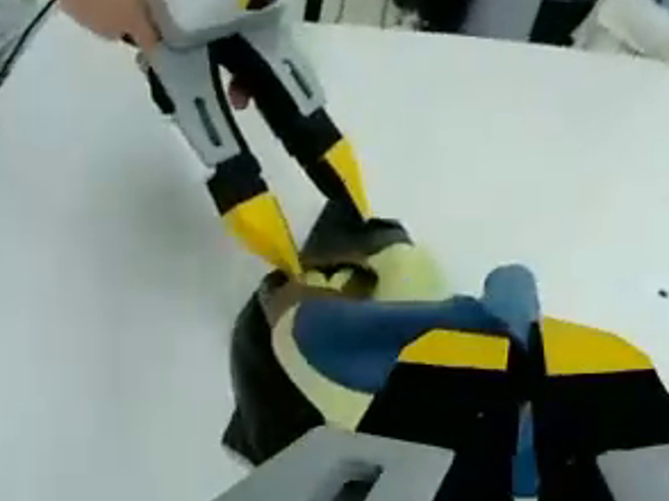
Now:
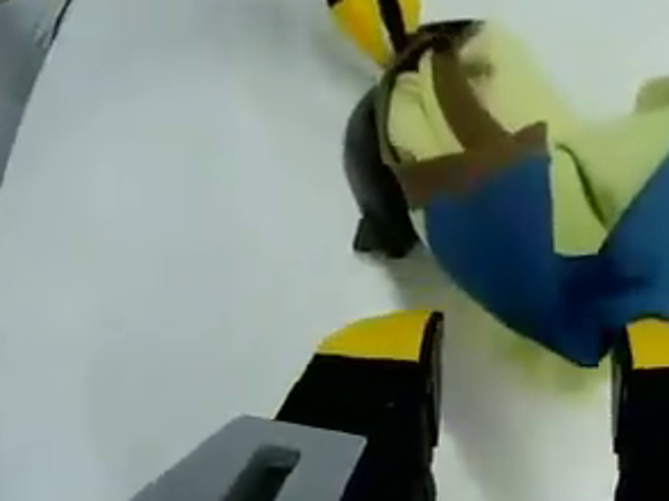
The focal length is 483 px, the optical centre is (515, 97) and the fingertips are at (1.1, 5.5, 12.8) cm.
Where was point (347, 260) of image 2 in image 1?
[211, 450]
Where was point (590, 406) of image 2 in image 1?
out of view
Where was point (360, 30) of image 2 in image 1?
[256, 236]
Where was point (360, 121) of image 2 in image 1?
[244, 329]
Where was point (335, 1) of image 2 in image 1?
[225, 208]
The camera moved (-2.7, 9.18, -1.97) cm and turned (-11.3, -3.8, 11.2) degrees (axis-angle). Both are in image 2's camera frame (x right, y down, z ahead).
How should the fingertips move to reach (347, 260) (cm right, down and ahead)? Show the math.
In image 1: (211, 450)
Lens distortion: too large to triangulate
Depth ≈ 20.5 cm
Right of the camera ≈ -7.8 cm
Down from the camera ≈ 7.6 cm
From the fingertips = (right, down, depth) − fingertips = (-7.8, 7.6, 20.5) − (1.1, 5.5, 12.8) = (-8.9, 2.1, 7.7) cm
If I closed now, would that point be between the fingertips? no
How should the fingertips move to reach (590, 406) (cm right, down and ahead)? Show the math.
In image 1: out of view, so can't triangulate
Depth ≈ 16.4 cm
Right of the camera ≈ 3.0 cm
Down from the camera ≈ 12.4 cm
From the fingertips = (right, down, depth) − fingertips = (3.0, 12.4, 16.4) − (1.1, 5.5, 12.8) = (1.9, 6.9, 3.6) cm
If I closed now, would that point be between the fingertips? no
